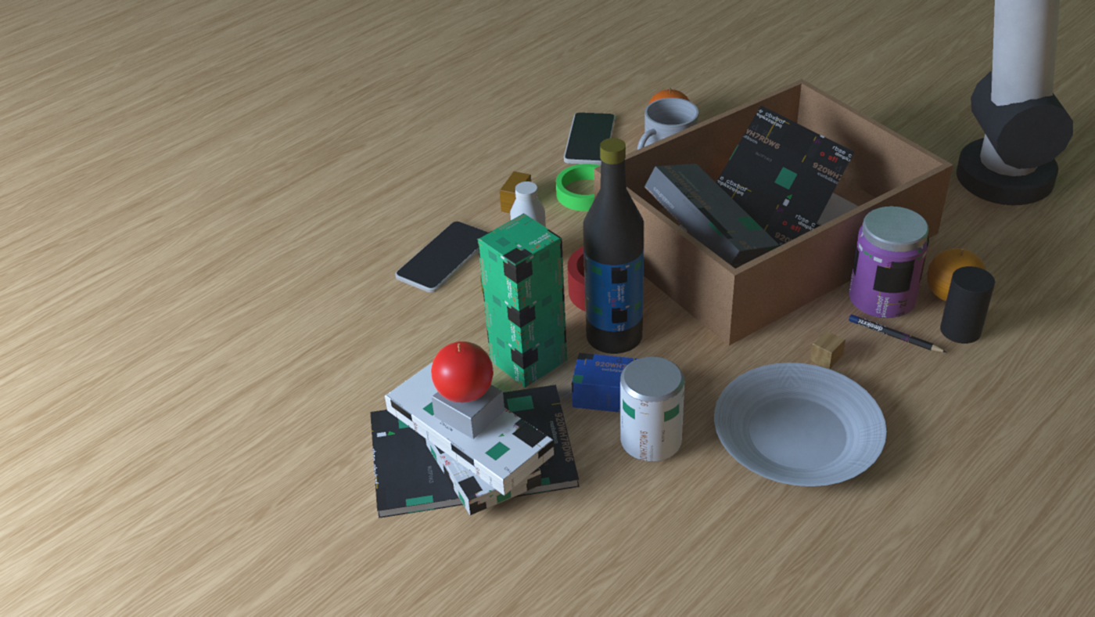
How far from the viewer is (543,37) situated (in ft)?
7.254

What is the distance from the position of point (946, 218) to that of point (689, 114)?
1.392ft

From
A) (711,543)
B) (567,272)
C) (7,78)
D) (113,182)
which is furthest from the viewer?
(7,78)

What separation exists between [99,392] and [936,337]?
1.101 metres

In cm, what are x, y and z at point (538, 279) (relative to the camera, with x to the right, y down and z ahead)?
(-1.1, -3.4, 141.8)

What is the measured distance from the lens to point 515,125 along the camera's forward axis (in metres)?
1.983

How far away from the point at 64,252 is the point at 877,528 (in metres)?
1.233

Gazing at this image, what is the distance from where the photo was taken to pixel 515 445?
1343 mm

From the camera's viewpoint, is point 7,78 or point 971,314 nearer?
point 971,314

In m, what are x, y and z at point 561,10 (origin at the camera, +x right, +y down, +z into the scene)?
(0.027, -0.581, 2.292)

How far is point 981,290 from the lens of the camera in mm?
1479

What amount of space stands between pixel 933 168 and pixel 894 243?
0.726 ft

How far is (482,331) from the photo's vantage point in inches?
62.75

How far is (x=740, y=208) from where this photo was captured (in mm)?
1619

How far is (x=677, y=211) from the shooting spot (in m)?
1.597

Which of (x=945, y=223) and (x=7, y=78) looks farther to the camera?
(x=7, y=78)

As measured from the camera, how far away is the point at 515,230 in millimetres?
1423
